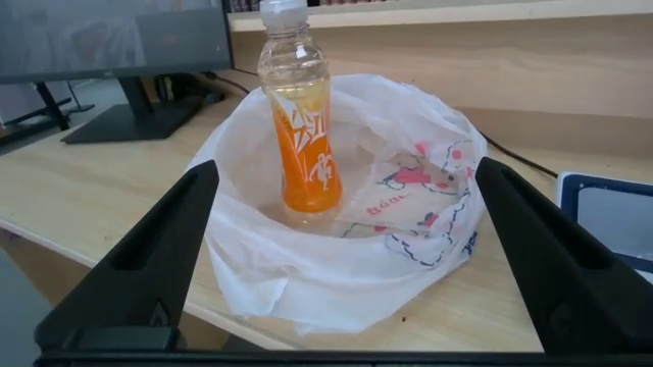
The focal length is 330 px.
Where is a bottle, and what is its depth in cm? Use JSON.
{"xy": [293, 66], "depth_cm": 28.2}
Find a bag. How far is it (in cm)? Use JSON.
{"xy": [330, 276], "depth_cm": 27.2}
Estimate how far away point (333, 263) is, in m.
0.280
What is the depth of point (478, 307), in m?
0.266
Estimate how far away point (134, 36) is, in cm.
60.6
